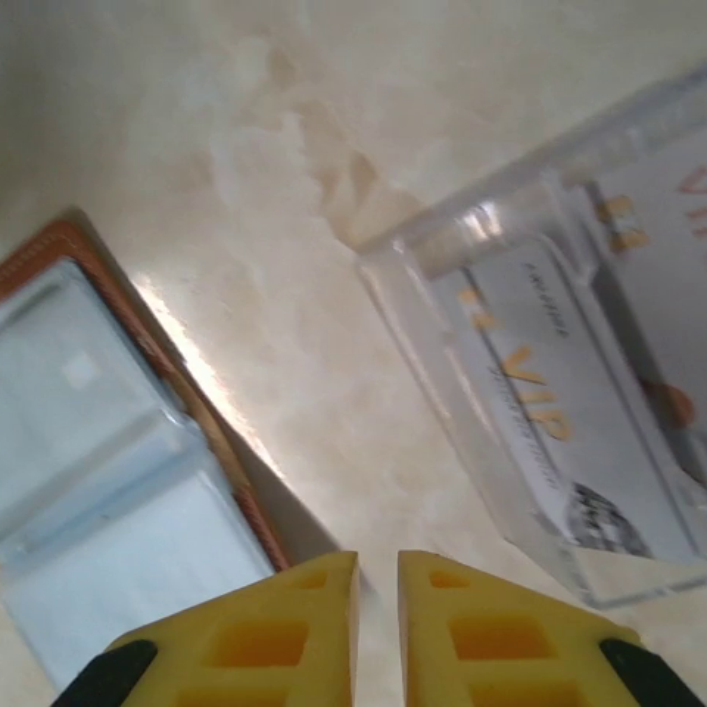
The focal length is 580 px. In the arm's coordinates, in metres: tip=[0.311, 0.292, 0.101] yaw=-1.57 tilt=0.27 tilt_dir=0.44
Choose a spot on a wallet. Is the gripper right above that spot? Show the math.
Wallet: at (68, 427)
Where the gripper would land: (410, 414)
Gap right in the picture ≈ -0.108 m
Gap up in the picture ≈ -0.005 m
Picture right, in the arm's axes = (cos(yaw), sin(yaw)) = (cos(-1.57), sin(-1.57)) = (0.001, -1.000)
Picture up, in the arm's axes = (-sin(yaw), cos(yaw)) = (1.000, 0.001)
Move = gap right × picture right + gap up × picture up = -0.108 × (0.001, -1.000) + (-0.005) × (1.000, 0.001) = (-0.005, 0.108) m
Target = tip + move = (0.311, 0.292) + (-0.005, 0.108) = (0.306, 0.400) m
Distance to move = √((-0.005)² + 0.108²) = 0.108 m
Lined up (within 0.02 m)? 0.108 ≥ 0.02, so no
